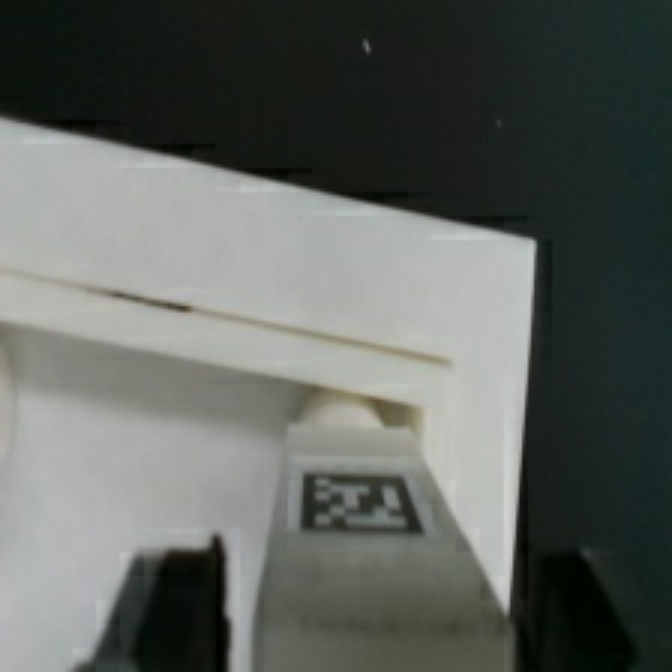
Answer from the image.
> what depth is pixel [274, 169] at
0.146 meters.
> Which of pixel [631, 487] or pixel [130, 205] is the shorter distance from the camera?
Pixel [130, 205].
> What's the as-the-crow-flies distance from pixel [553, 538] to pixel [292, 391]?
0.091 meters.
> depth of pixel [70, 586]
0.145 meters.
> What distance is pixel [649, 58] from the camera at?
0.153 meters.
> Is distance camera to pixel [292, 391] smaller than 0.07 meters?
No.
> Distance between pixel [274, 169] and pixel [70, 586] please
0.095 meters.
